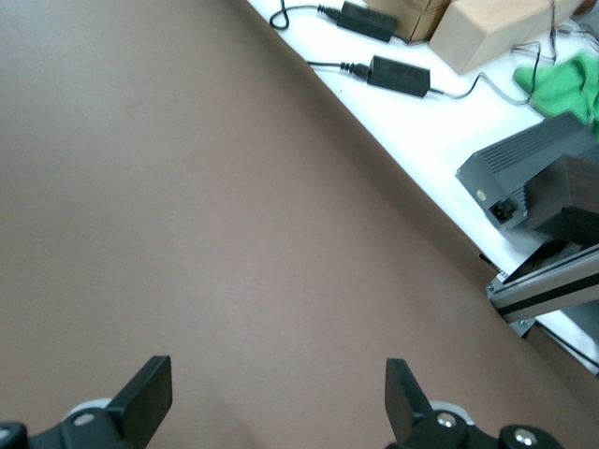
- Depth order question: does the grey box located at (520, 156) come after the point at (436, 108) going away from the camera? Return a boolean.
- False
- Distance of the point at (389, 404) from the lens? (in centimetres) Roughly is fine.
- 14 cm.
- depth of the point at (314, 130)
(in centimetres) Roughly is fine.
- 55 cm.
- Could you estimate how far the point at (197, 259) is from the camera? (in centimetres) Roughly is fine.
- 44 cm.
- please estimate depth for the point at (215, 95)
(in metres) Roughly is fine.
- 0.54 m.
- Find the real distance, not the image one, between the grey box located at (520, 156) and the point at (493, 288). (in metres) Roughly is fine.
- 0.21 m.
